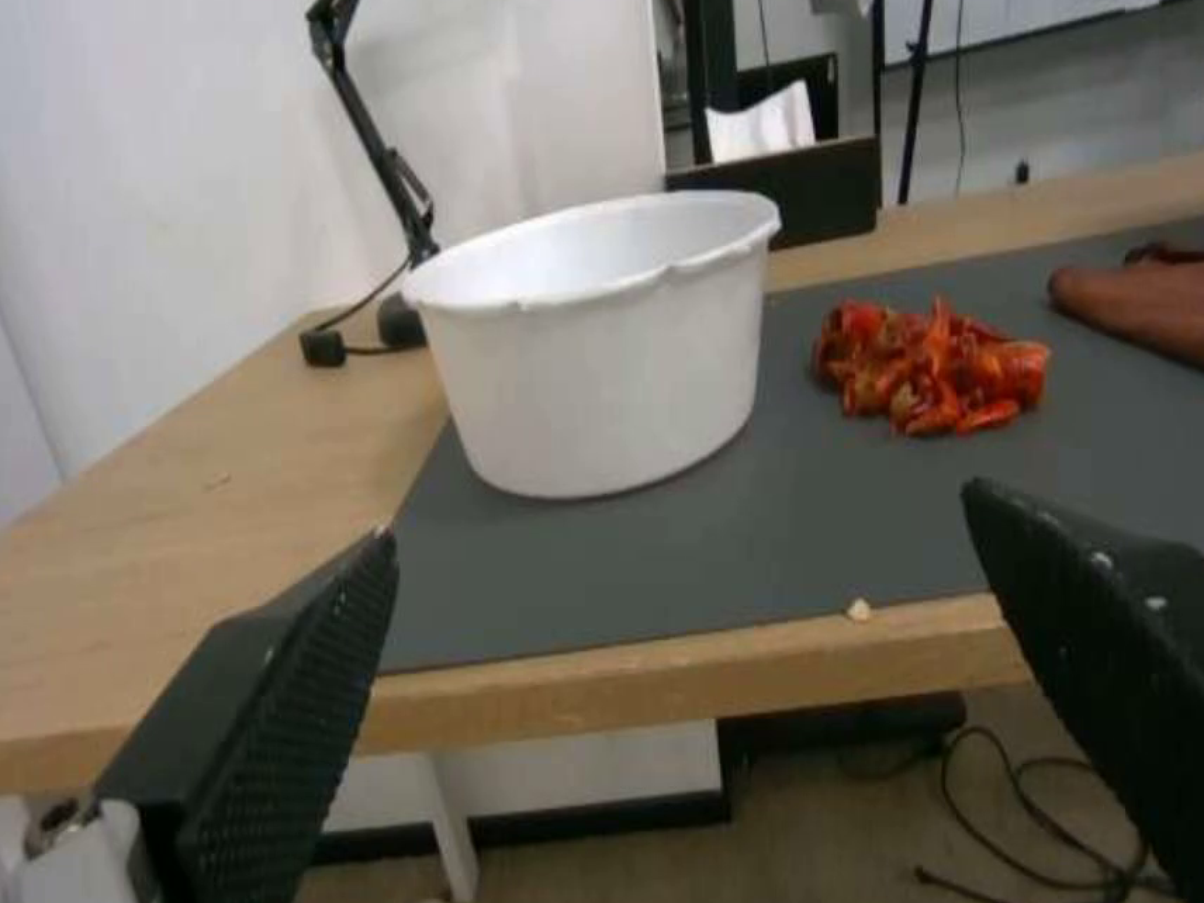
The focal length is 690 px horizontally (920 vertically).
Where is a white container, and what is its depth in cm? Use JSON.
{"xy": [592, 331], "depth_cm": 34.5}
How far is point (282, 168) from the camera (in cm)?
94.9
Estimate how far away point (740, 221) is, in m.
0.461
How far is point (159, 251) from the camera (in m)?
1.000
